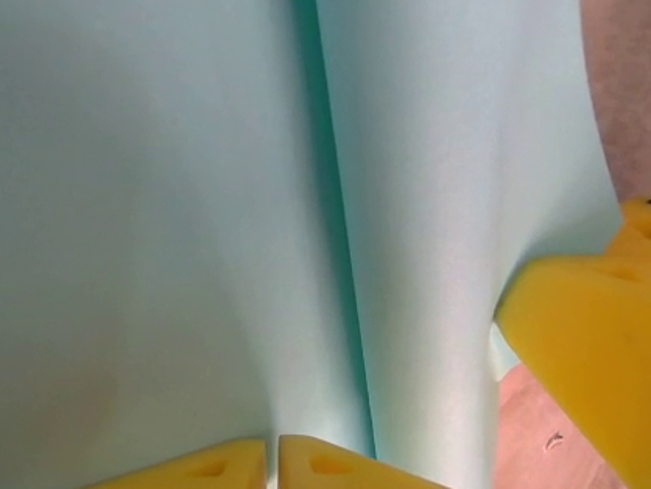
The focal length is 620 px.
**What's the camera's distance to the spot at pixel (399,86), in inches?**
2.8 in

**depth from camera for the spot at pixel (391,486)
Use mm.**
74 mm

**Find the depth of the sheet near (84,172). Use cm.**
5.6 cm

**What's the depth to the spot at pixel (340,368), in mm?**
97 mm

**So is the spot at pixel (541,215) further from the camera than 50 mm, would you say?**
yep

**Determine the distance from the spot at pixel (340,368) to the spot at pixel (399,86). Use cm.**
4.6 cm

